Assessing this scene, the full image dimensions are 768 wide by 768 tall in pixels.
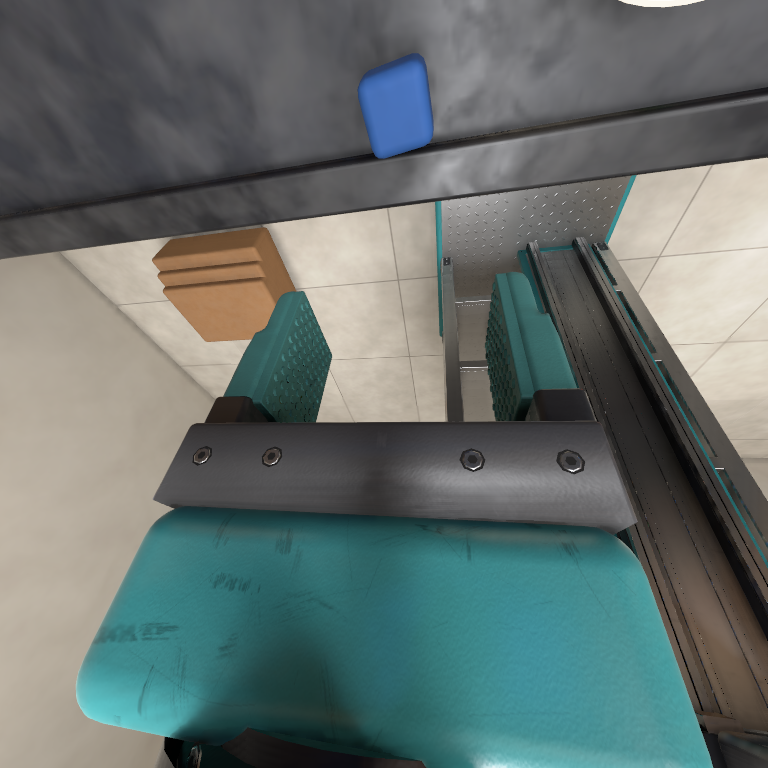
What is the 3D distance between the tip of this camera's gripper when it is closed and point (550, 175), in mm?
213

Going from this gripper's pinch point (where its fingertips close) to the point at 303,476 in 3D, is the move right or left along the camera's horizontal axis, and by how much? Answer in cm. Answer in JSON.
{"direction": "left", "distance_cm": 2.4}

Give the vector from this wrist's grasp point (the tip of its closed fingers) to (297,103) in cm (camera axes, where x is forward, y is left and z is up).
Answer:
(10.2, 7.1, 18.1)

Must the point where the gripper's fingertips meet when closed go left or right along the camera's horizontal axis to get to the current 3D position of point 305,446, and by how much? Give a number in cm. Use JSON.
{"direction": "left", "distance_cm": 2.4}

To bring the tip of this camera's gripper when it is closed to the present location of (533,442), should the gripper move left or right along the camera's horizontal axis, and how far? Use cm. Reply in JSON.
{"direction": "right", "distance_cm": 2.3}

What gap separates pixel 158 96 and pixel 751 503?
0.944 meters

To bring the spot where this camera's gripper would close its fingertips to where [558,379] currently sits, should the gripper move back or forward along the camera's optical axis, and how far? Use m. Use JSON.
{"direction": "back", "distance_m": 0.052}

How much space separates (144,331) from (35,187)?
5.971ft

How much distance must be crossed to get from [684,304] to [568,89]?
1625mm

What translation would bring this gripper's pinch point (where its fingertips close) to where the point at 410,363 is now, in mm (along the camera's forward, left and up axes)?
(1680, -147, 93)

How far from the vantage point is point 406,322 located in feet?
5.114

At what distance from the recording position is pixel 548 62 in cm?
20.3

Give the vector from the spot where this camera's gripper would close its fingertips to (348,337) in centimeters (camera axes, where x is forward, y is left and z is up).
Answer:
(155.2, 19.8, 22.4)

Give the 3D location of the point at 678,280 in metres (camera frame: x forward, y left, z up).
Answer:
(1.253, -1.182, 0.415)

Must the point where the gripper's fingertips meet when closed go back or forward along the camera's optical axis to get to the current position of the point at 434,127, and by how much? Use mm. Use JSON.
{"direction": "forward", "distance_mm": 106}

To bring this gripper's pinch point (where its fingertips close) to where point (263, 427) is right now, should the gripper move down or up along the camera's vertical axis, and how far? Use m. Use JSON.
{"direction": "down", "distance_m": 0.036}

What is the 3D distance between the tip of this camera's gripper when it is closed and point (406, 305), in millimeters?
1392

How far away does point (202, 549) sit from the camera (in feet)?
0.194

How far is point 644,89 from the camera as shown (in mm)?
209

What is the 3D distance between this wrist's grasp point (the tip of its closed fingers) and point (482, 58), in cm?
21.0
